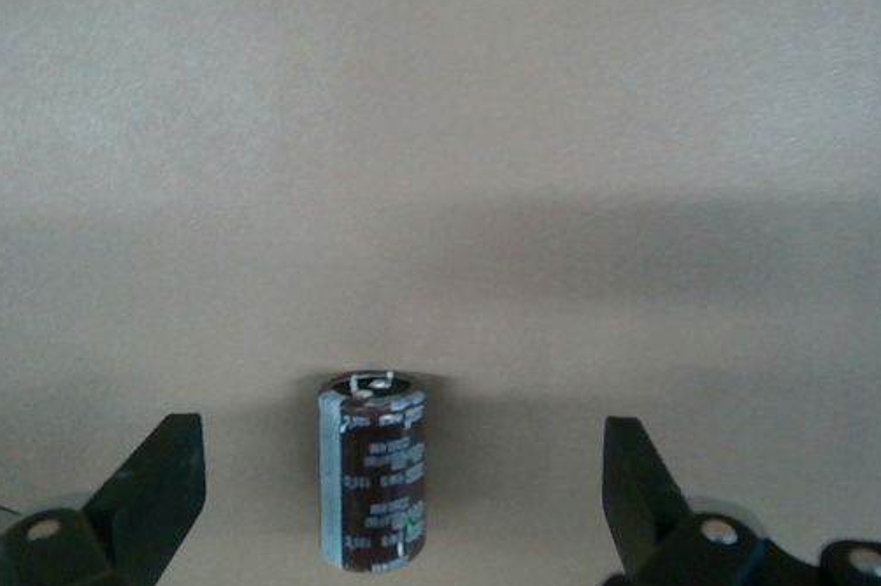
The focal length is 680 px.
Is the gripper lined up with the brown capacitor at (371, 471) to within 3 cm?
yes
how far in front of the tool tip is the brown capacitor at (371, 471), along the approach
Around 12 mm forward.
